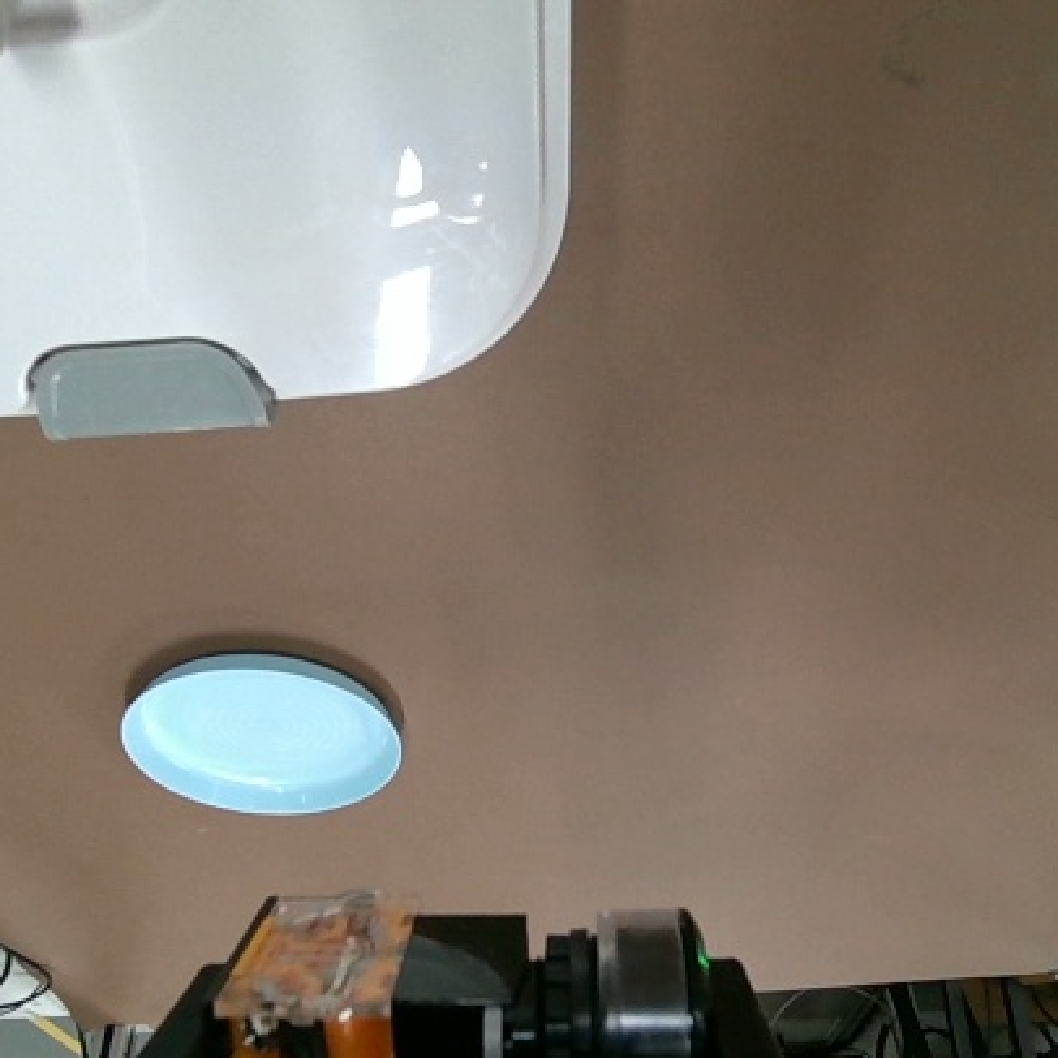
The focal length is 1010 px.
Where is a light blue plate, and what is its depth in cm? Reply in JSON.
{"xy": [274, 736], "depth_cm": 71.5}
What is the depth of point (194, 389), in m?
0.284
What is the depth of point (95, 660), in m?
0.644
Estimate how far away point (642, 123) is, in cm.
38.9
